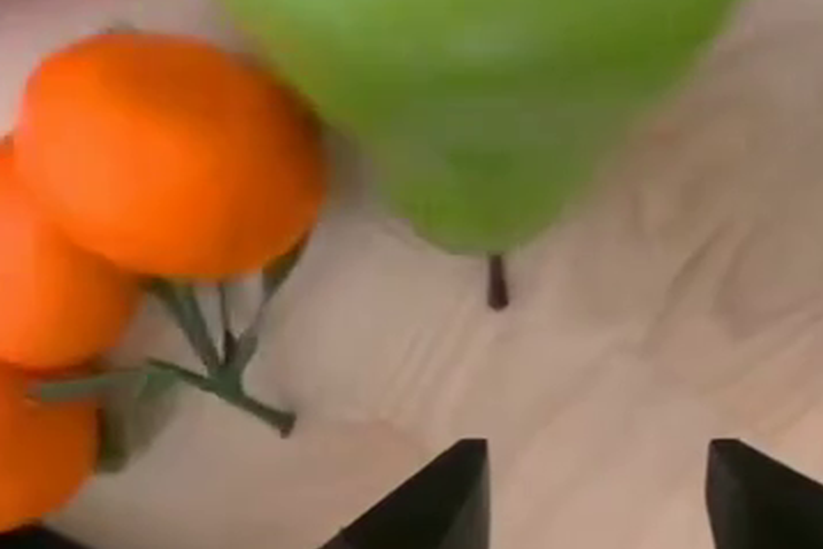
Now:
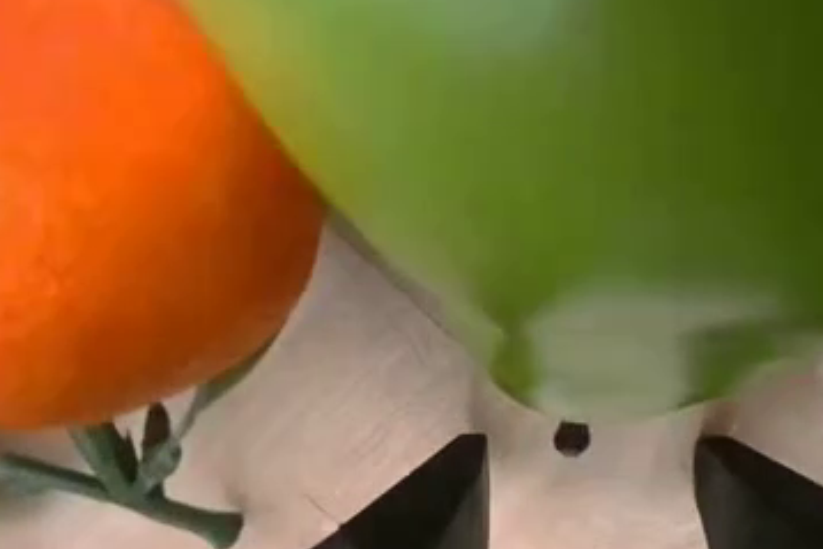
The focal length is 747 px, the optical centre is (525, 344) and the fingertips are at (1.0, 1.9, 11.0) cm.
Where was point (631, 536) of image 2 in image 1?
[557, 364]
